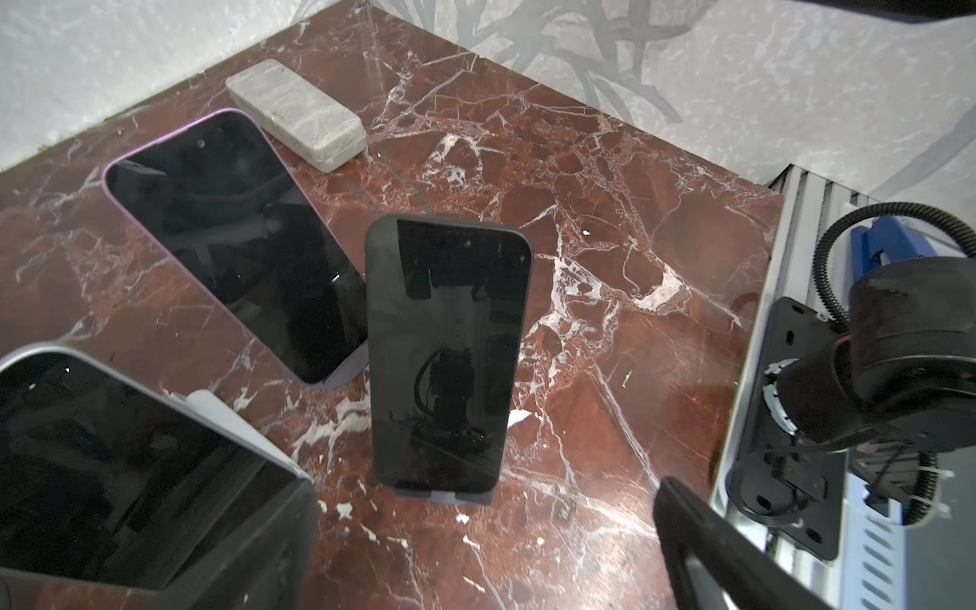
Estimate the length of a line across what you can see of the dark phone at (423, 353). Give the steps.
Physical size ~ 7.0 cm
Opposite edges: (370, 350), (517, 359)
Apparent size = sqrt((517 - 370)**2 + (359 - 350)**2) = 147 px
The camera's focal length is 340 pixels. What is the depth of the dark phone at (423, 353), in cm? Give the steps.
Distance from the camera = focal length * physical size / apparent size = 340 * 7.0 / 147 = 16.2 cm
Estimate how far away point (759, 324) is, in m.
0.33
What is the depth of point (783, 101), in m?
0.41
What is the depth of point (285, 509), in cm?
8.3
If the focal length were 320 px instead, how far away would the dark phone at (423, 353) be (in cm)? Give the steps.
Distance from the camera = focal length * physical size / apparent size = 320 * 7.0 / 147 = 15.2 cm
